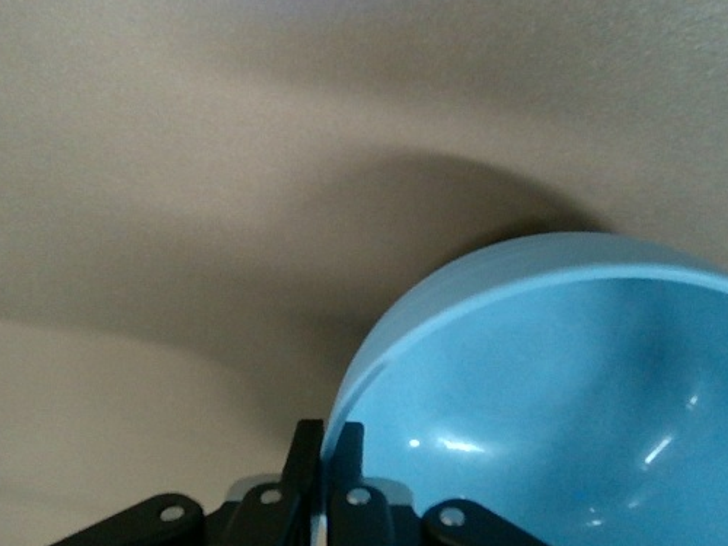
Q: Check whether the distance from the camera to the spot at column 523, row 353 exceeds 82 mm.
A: yes
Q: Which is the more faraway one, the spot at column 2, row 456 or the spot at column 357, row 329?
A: Probably the spot at column 2, row 456.
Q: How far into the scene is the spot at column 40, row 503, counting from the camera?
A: That's 250 mm.
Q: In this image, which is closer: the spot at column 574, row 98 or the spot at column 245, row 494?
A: The spot at column 245, row 494 sits closer.
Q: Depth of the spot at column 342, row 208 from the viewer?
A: Its depth is about 167 mm.
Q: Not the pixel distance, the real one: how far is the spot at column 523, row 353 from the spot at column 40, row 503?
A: ~219 mm
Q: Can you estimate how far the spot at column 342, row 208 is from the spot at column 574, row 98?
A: Somewhere around 70 mm.
